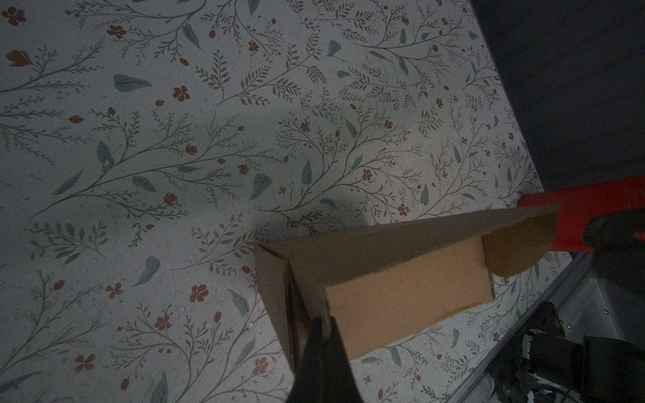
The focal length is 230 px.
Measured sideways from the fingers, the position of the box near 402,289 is 0.047 meters to the right.
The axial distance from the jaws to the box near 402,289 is 0.034 meters.
